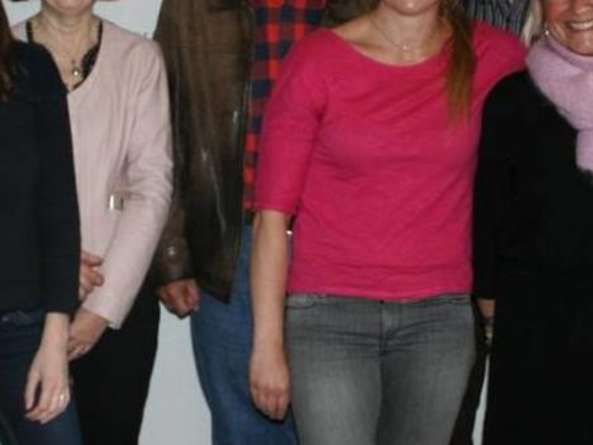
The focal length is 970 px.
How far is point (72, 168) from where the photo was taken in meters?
1.87

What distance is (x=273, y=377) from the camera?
1.96 meters

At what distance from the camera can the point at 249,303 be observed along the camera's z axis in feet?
7.54

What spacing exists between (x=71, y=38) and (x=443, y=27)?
799 millimetres

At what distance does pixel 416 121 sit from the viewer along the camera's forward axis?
1898 mm

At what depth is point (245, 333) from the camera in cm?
231

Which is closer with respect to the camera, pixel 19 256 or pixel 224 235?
pixel 19 256

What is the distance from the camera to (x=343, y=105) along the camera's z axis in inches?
74.2

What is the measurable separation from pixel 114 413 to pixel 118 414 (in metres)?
0.01

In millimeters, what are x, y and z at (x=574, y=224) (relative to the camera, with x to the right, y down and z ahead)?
(516, -1, 1937)

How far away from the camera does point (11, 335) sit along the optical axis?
1814 millimetres

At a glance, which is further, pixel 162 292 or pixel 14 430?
pixel 162 292

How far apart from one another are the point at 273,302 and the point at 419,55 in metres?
0.56

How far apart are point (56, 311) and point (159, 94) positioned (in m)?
0.58

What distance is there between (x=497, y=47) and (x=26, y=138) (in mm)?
975

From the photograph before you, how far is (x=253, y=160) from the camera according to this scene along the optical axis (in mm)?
2276

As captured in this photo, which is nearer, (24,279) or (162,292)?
(24,279)

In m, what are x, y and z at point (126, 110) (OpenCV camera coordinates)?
(-0.37, -0.25, 2.10)

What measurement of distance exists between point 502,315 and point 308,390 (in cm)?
41

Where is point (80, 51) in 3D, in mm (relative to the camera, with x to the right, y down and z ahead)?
(-478, -379, 2103)

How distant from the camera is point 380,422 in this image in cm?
201
